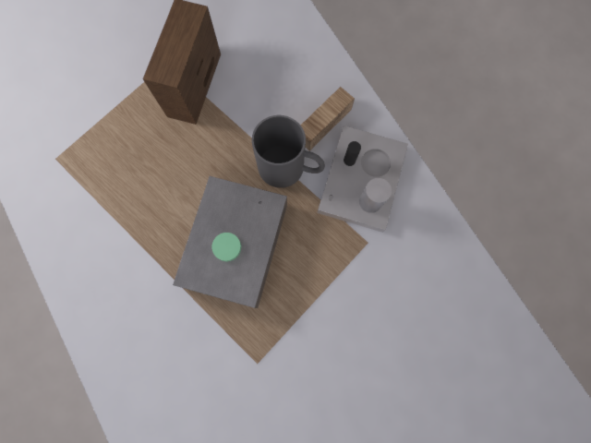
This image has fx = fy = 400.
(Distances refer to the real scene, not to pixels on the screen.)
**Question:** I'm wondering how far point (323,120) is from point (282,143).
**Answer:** around 3.3 inches

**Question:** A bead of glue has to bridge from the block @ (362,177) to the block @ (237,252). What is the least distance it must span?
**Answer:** around 2.1 inches

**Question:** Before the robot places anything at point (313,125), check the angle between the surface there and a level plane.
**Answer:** around 0 deg

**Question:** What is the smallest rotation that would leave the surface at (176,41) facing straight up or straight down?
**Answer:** around 0 deg

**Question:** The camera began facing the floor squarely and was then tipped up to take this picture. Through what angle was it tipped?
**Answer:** around 13 deg

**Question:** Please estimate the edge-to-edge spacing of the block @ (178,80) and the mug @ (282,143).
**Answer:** around 5.3 inches

